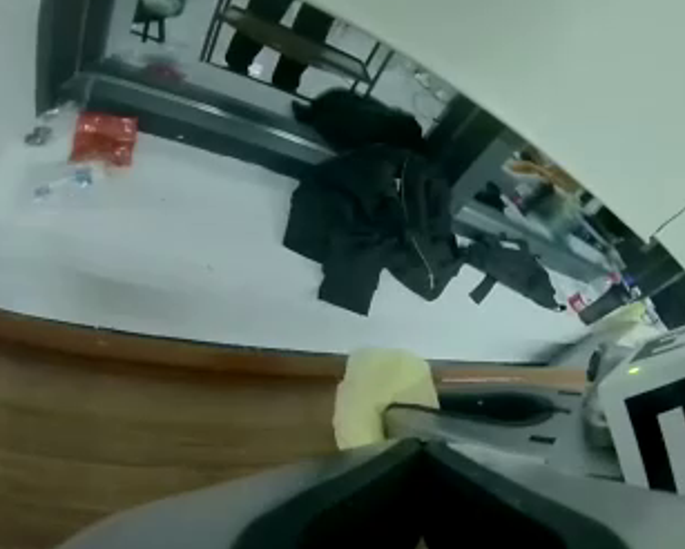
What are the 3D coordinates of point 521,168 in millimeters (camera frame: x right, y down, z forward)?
(807, -501, 1368)

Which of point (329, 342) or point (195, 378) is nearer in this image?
point (195, 378)

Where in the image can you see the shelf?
(27, 451)

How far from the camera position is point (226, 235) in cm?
59.0

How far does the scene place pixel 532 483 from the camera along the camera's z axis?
0.219 ft

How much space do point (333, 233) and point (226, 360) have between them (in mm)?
488

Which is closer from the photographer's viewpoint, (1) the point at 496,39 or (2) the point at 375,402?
(2) the point at 375,402

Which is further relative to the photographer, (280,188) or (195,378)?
(280,188)

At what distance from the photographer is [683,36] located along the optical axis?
38.3 cm

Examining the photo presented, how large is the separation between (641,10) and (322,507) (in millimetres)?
821

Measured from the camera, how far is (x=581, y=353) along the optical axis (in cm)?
99.4

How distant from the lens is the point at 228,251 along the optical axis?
1.886 feet

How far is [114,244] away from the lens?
48.5cm

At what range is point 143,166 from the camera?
0.585 m

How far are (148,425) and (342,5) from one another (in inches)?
21.33

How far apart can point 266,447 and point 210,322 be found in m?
0.377

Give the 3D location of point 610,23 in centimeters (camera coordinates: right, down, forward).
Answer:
(45.7, -46.8, 40.2)

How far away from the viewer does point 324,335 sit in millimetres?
580

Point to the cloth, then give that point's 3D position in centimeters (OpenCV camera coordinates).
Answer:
[380,389], at (2.0, 6.6, 18.5)
